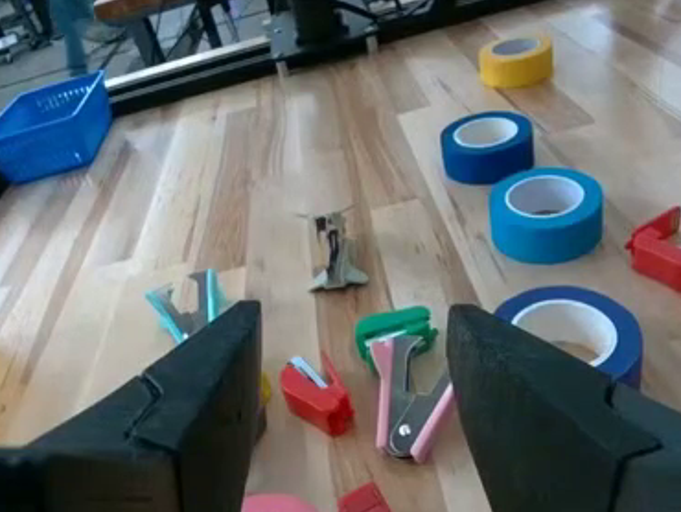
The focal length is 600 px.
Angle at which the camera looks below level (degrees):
36°
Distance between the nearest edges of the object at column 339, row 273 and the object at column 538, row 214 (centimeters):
7.5 centimetres
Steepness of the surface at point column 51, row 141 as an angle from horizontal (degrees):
81°
